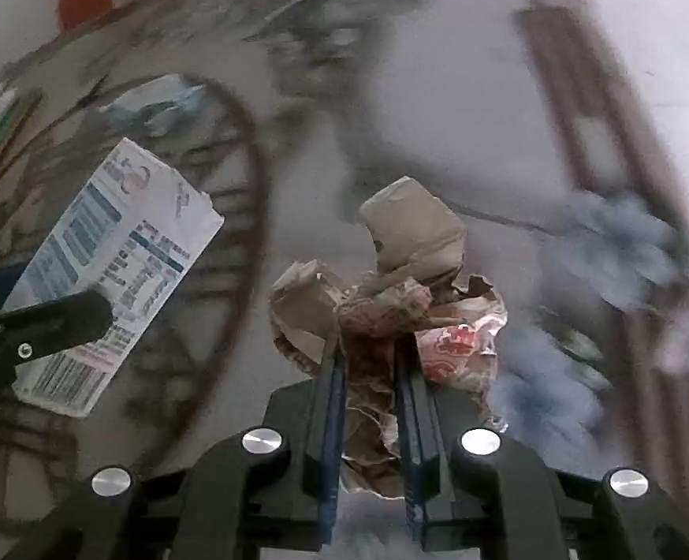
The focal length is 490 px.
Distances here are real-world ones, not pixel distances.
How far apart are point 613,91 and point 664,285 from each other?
0.451ft

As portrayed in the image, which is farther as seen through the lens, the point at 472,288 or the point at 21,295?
the point at 21,295

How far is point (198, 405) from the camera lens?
0.25m

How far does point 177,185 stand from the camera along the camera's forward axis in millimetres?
177

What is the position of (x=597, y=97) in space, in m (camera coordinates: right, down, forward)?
(0.158, -0.111, 0.257)

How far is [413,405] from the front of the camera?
3.55 inches

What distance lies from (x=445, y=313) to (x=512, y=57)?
0.25m

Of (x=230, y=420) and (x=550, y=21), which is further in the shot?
(x=550, y=21)

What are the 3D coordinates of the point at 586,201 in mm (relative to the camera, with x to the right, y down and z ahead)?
(127, -39, 230)

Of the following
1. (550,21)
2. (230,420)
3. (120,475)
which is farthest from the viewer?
(550,21)

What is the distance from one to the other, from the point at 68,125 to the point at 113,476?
500 millimetres

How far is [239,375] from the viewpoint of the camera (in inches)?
9.79

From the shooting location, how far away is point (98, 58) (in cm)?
50.5

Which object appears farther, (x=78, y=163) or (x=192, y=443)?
(x=78, y=163)

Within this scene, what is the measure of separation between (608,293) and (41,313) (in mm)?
236

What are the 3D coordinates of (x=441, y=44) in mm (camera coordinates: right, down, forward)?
(71, -171, 320)

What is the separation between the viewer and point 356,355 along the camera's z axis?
11.9cm

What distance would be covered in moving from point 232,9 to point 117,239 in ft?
1.28

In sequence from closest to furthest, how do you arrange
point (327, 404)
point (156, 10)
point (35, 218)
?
point (327, 404), point (35, 218), point (156, 10)

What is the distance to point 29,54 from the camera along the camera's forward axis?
2.108 ft

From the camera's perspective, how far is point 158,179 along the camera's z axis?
0.553 ft

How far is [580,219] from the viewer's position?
22.8 centimetres

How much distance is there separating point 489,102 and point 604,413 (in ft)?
0.65
